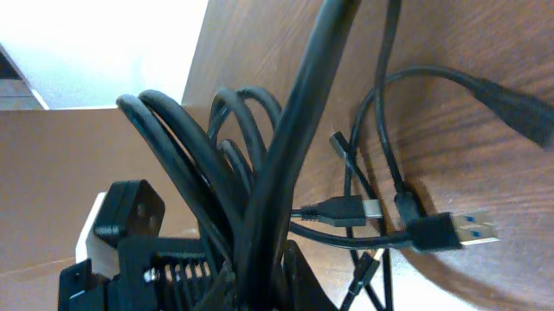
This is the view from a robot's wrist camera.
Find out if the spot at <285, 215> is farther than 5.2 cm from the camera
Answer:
Yes.
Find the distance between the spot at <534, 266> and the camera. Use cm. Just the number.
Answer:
13.2
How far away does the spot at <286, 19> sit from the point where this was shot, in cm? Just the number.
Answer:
30.3
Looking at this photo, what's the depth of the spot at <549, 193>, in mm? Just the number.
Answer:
124
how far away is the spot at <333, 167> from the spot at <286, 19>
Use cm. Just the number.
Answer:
16.9
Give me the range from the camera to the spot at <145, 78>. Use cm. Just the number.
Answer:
75.0
